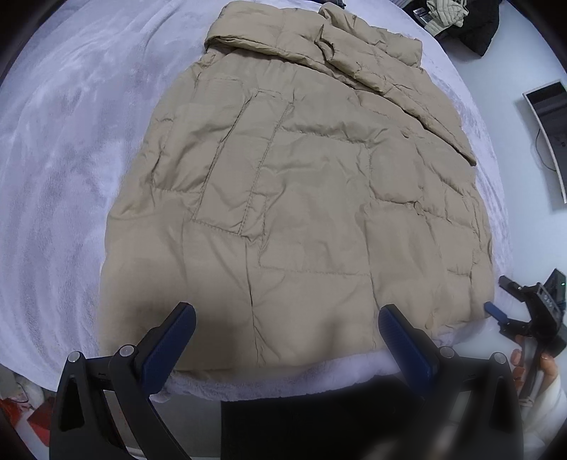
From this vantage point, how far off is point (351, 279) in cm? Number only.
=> 18.0
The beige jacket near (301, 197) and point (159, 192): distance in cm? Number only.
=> 11.5
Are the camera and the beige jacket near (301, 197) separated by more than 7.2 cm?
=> yep
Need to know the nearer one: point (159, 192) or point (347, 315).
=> point (159, 192)
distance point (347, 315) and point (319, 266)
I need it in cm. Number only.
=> 5.3
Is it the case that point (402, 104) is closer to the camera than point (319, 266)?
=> nope
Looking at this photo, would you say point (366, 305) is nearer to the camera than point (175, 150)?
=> nope
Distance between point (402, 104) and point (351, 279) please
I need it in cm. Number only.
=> 28.4
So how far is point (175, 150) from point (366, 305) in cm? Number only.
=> 21.1
